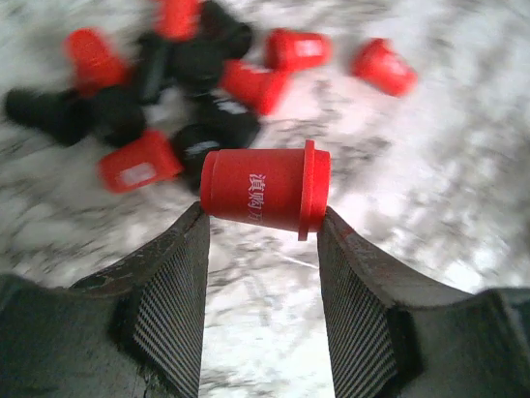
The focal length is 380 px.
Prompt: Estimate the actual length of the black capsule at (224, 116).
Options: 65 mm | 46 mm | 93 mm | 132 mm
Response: 46 mm

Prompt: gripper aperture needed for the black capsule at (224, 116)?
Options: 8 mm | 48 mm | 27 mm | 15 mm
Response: 27 mm

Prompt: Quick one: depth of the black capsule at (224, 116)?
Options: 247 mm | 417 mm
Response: 247 mm

